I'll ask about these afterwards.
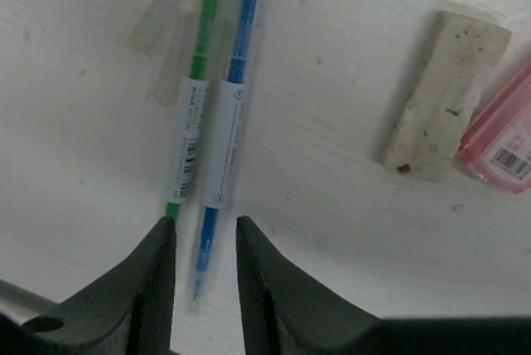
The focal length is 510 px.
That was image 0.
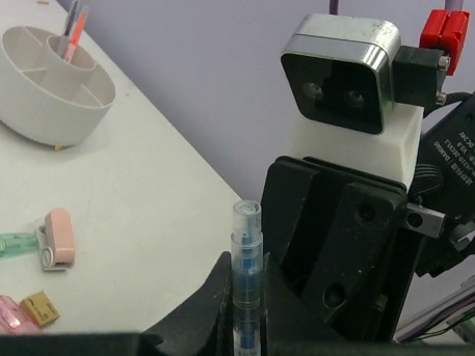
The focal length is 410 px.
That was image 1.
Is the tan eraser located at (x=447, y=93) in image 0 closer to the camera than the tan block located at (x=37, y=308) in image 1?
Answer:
yes
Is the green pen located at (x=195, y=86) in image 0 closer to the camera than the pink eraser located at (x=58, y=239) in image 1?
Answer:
yes
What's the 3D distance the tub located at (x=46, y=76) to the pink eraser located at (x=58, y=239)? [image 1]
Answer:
8.5 inches
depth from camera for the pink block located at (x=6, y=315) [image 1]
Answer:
14.8 inches
